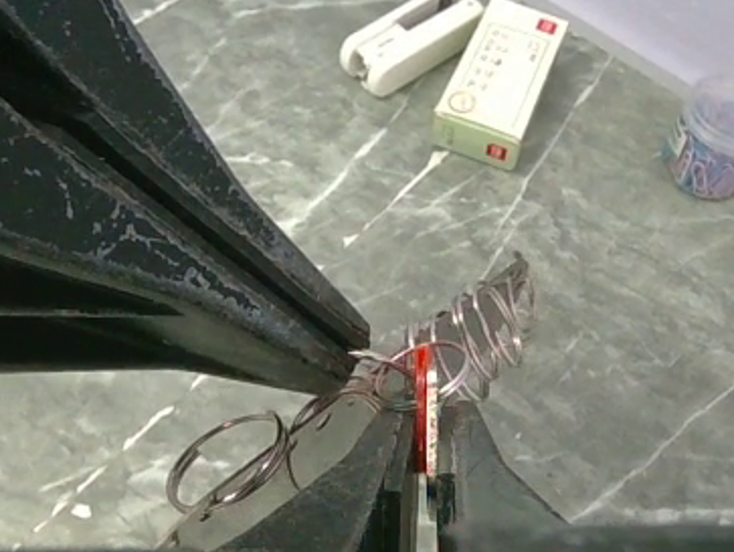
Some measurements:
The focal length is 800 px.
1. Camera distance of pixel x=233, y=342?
12.8 centimeters
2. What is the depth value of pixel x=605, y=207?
49.1 centimeters
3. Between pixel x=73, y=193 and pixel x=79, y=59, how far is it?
1.6 centimeters
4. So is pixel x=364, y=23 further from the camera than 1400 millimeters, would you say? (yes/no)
No
